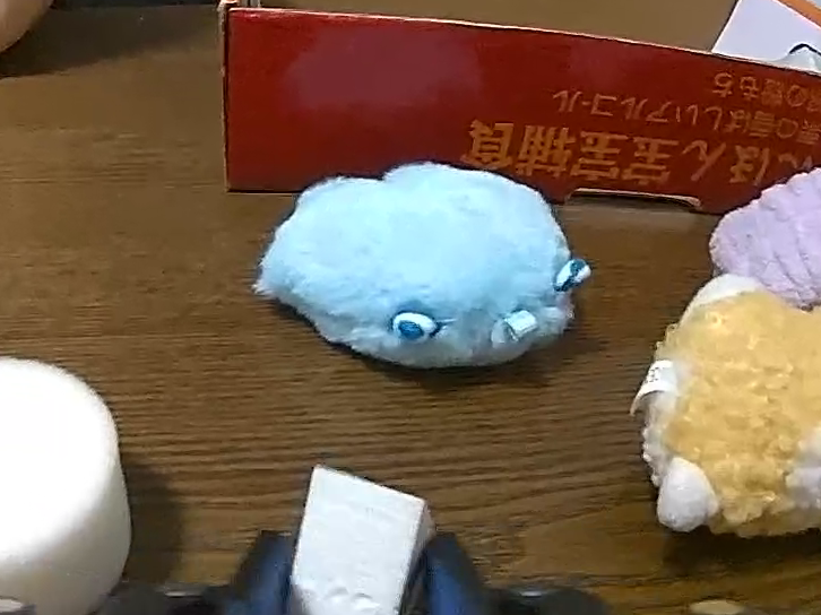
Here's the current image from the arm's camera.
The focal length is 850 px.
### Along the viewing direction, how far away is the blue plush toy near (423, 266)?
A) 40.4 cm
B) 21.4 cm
B

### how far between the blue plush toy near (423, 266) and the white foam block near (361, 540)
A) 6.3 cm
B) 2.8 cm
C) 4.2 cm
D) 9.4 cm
D

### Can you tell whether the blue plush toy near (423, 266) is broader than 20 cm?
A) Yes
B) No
B

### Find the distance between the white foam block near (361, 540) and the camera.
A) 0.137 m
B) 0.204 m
A

